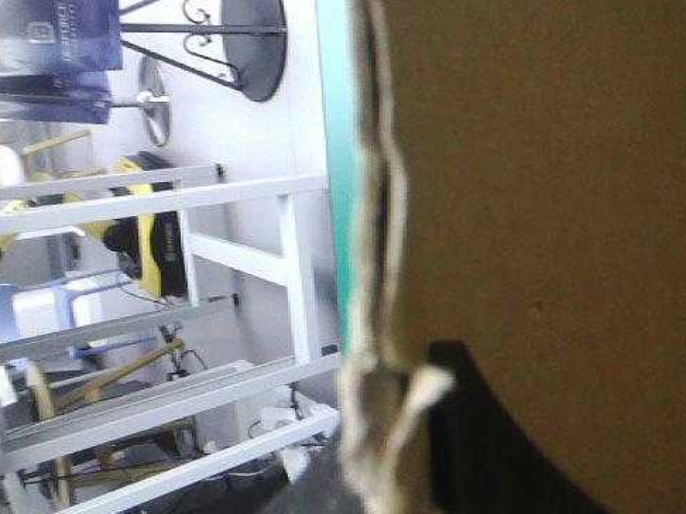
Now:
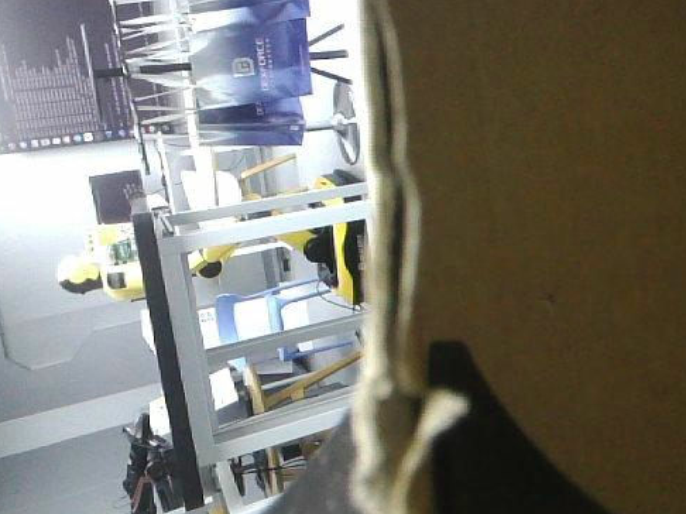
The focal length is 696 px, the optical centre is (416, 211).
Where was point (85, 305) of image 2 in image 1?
out of view
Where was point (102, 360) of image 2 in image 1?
out of view
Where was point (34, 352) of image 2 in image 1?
out of view
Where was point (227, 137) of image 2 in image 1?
[17, 109]
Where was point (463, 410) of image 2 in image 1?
on the gripper
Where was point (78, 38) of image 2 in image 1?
out of view
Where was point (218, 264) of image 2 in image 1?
out of view
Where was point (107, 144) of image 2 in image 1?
out of view
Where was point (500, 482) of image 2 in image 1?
on the gripper
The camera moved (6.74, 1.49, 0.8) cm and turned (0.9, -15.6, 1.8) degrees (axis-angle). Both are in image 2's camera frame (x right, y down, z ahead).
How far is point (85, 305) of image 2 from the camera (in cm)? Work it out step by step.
Same point in image 1: out of view, so can't triangulate
Depth ~ 524.8 cm
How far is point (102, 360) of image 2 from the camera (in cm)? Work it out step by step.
Same point in image 1: out of view, so can't triangulate
Depth ~ 539.4 cm
